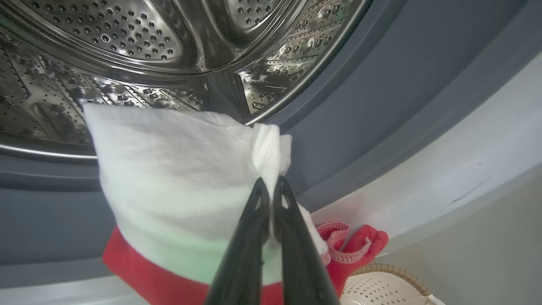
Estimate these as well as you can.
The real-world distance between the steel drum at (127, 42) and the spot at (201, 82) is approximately 5.5 inches.
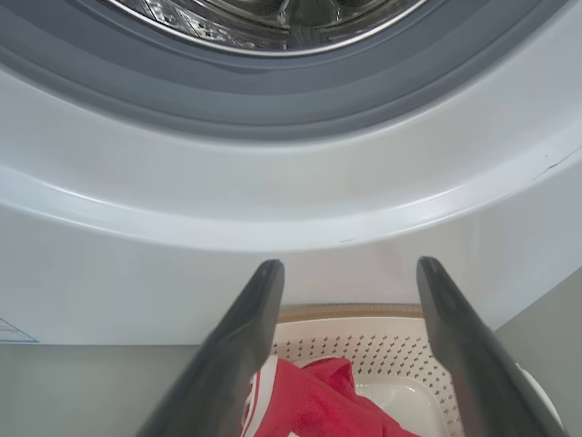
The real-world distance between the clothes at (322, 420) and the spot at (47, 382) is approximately 13.2 inches.
